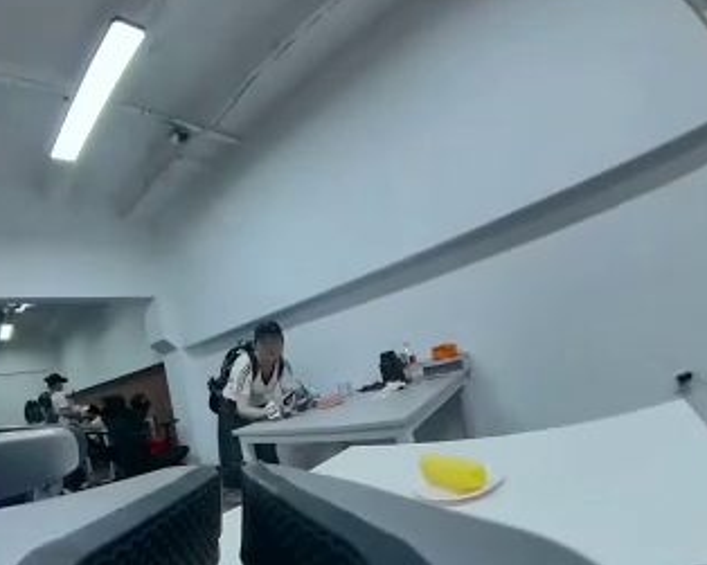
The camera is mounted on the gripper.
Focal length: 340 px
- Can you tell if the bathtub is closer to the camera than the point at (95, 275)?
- No bathtub in view.
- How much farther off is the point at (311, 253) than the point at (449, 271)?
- 1.2 feet.
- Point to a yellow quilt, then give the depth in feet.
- Not in the image.
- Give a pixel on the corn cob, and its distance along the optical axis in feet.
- (455, 476), 1.9 feet
